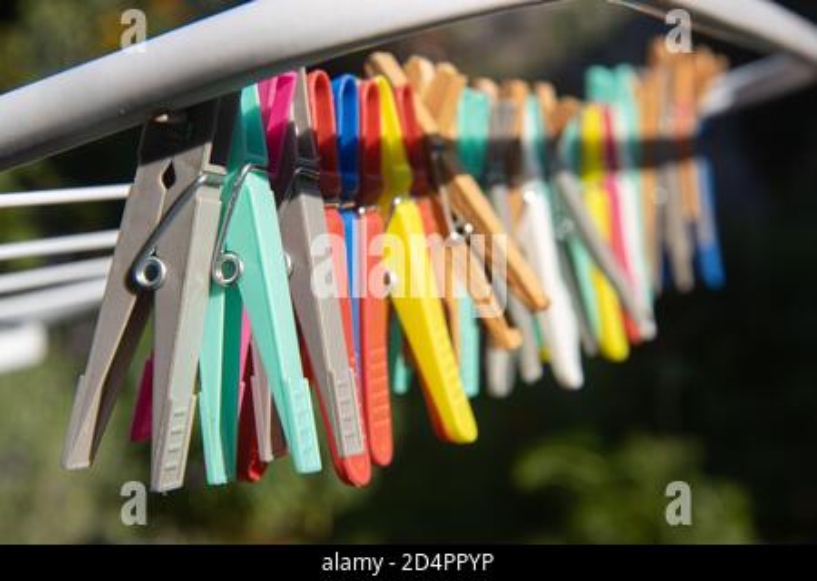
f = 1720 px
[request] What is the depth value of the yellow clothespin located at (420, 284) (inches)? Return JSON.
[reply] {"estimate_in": 13.7}
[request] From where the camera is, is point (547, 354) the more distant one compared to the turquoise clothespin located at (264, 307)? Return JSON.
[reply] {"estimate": true}
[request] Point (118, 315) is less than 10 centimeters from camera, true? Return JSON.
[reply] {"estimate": false}
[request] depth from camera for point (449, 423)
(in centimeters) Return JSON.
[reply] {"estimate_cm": 34.3}
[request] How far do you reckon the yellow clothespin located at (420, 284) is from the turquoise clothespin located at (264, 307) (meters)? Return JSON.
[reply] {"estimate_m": 0.049}
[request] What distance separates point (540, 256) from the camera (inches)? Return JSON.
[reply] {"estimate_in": 16.1}
